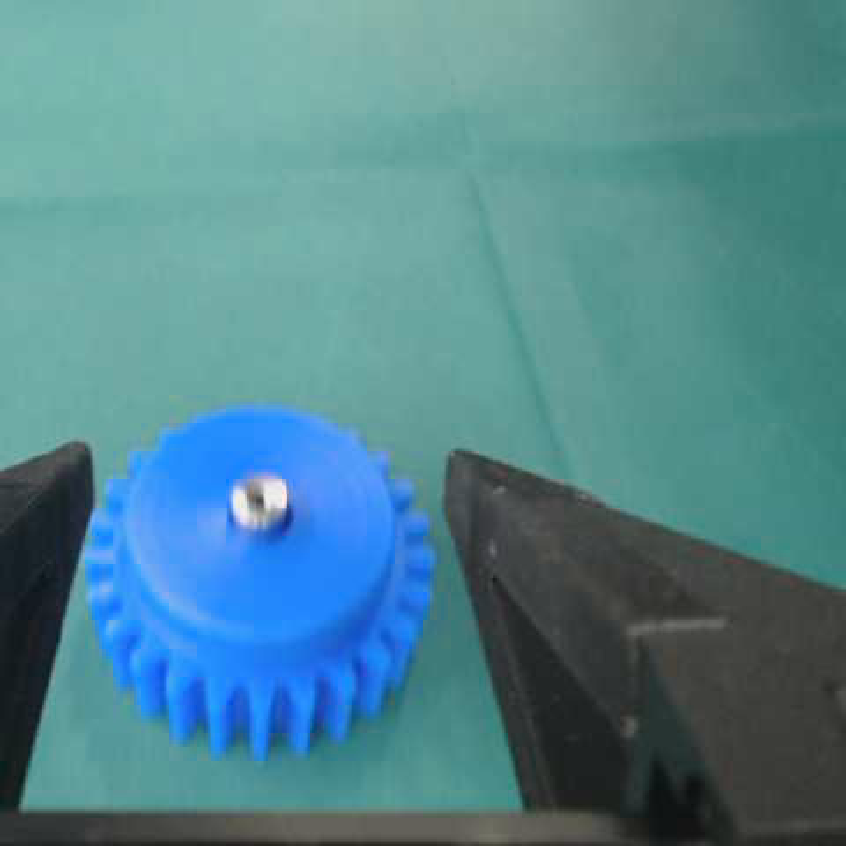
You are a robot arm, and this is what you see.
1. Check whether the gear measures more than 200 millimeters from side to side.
No.
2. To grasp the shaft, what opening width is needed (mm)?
12 millimeters.
